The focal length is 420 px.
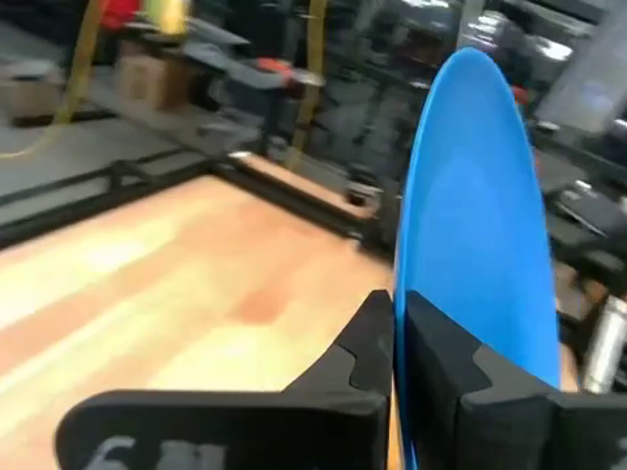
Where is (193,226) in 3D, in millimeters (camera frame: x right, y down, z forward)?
(-189, -14, 695)

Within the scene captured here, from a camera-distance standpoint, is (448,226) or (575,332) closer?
(448,226)

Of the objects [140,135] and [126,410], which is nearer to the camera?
[126,410]

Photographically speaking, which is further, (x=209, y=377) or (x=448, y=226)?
(x=209, y=377)

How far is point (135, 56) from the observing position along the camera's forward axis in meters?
3.707

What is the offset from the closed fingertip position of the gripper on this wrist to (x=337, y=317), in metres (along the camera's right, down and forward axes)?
(0.016, 0.098, 0.494)

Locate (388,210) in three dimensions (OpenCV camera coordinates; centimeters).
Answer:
(13.8, -4.4, 76.2)

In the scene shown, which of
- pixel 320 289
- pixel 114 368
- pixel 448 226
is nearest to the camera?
pixel 448 226

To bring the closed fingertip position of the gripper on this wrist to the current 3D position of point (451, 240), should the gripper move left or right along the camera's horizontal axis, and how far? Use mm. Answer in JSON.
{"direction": "right", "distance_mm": 31}

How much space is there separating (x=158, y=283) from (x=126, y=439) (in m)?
0.545

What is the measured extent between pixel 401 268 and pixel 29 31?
4.861 m

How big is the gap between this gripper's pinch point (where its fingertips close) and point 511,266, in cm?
9.3

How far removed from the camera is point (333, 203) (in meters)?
0.908

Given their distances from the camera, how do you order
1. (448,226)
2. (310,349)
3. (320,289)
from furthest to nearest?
(320,289) → (310,349) → (448,226)

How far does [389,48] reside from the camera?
131.95 inches

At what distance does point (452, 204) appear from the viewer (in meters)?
0.155

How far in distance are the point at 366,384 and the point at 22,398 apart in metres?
0.424

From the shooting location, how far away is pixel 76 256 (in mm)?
550

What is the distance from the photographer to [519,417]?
3.9 centimetres

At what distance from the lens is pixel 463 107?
0.518 ft

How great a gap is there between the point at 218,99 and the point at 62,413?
353.9 centimetres

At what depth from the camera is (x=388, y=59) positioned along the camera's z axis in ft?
11.072

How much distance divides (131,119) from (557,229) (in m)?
3.558

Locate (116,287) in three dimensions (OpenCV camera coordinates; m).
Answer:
(-0.233, 0.063, 0.525)

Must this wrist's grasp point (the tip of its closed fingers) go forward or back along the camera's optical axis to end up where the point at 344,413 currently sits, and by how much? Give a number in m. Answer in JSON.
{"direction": "back", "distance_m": 0.073}

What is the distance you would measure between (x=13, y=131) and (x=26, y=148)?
0.803 feet

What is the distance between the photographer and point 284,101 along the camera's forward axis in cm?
258.2
